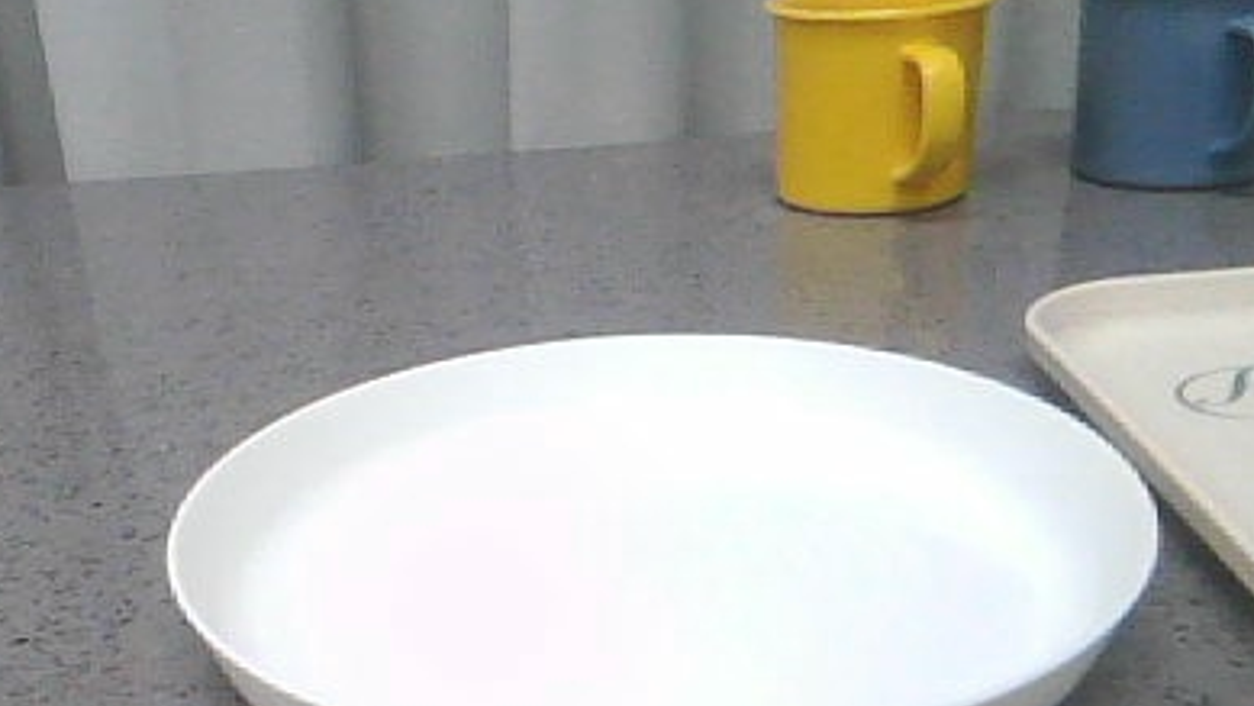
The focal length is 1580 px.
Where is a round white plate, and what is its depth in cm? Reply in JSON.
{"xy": [665, 565], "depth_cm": 32.7}
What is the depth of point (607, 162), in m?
0.673
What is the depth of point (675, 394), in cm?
39.3
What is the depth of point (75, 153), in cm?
70.1
